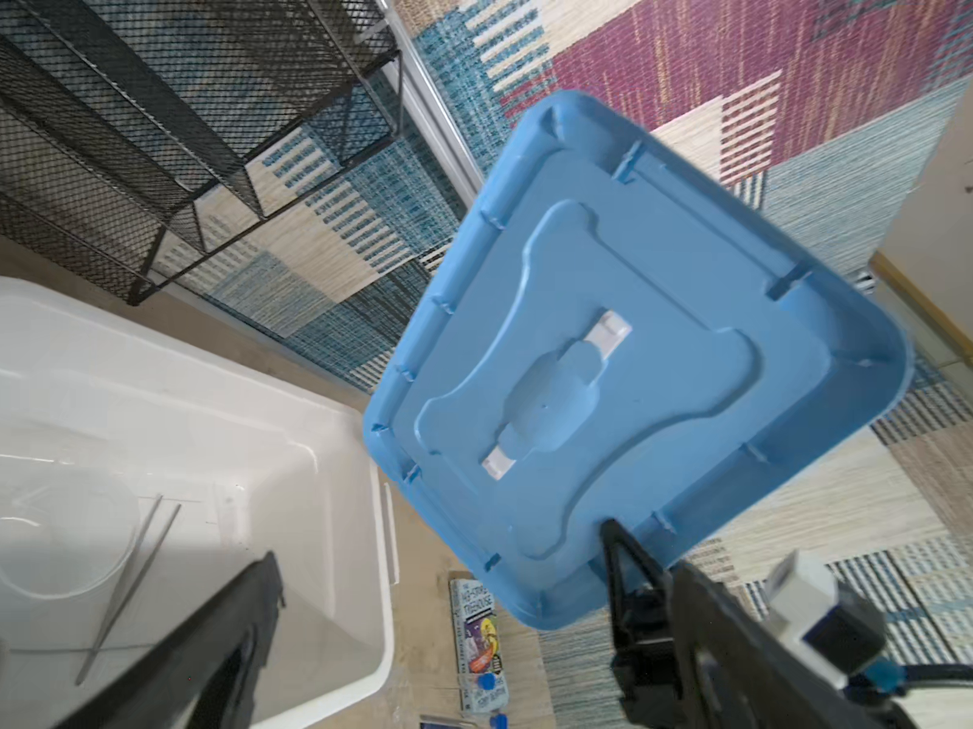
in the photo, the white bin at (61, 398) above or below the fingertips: Above.
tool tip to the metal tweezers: 16.4 inches.
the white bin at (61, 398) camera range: 11.7 inches.
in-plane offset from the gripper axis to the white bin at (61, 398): Left: 11.7 inches, down: 2.9 inches.
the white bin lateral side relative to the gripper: Left.
